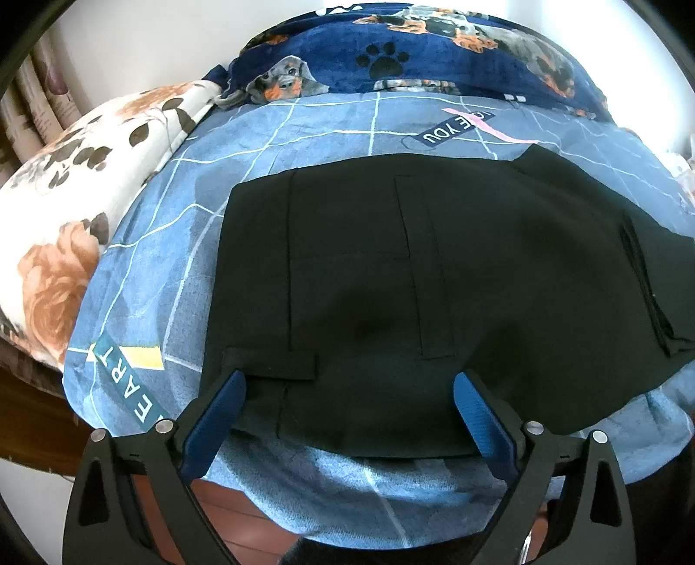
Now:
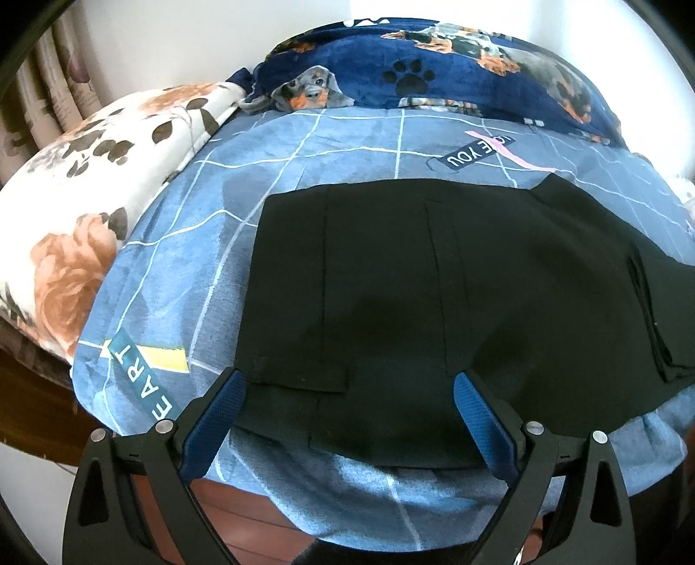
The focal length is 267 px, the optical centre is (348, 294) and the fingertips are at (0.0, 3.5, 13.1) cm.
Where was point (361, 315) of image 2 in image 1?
[329, 298]
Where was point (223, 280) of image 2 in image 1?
[194, 273]
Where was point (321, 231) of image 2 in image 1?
[285, 215]
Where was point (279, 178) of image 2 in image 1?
[251, 168]
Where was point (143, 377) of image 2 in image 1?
[126, 377]
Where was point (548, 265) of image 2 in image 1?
[533, 237]
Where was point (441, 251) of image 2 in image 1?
[412, 227]
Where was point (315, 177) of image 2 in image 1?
[286, 164]
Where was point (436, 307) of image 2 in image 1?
[408, 285]
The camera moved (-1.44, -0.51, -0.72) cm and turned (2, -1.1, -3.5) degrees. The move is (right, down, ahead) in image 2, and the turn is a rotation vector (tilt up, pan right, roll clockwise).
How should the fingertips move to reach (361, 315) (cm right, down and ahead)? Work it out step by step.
Match in image 1: (329, 298)
Lens distortion: small
With the camera's turn undone = (329, 298) rotated by (-2, 1.1, 3.5) degrees = (334, 306)
Shift in x = 334 - 361 = -27 px
Pixels from centre = 334 - 348 = -14 px
Depth = (focal length × move right - pixels from centre × move ahead) / shift = (267 × (-1.44) - (-14) × (-0.72)) / (-27) = (-384.48 - 10.08) / (-27) = -394.56 / (-27) = 14.6 cm
Right of the camera = (x - centre x) × depth / focal length = (361 - 348) × 14.6 / 267 = 0.7 cm
Down from the camera = (y - centre y) × depth / focal length = (315 - 294) × 14.6 / 267 = 1.1 cm
From the fingertips = (right, down, depth) - fingertips = (0.7, 1.1, 14.6) - (0.0, 3.5, 13.1) = (0.7, -2.4, 1.5) cm
Is that point where the fingertips would close? no
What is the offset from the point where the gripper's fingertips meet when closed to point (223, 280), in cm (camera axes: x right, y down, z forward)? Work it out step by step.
Match in image 1: (194, 273)
Lens distortion: too large to triangulate
Depth ≈ 16.3 cm
Right of the camera ≈ -8.3 cm
Down from the camera ≈ -0.9 cm
From the fingertips = (right, down, depth) - fingertips = (-8.3, -0.9, 16.3) - (0.0, 3.5, 13.1) = (-8.3, -4.4, 3.2) cm
Is that point where the fingertips would close? no
